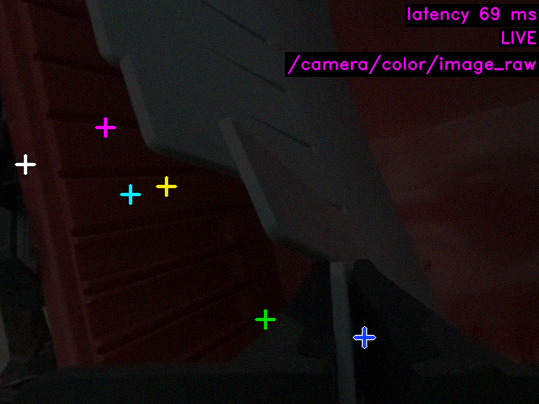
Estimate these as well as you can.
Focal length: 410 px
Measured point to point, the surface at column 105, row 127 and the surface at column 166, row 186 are 0.046 meters apart.
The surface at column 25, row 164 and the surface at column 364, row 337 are 0.176 meters apart.
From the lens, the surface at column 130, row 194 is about 0.226 meters away.
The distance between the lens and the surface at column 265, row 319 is 0.290 meters.
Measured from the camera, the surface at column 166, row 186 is 0.247 meters away.
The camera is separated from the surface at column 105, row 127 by 0.222 meters.
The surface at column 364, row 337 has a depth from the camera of 0.082 meters.
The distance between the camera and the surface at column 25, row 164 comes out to 0.195 meters.
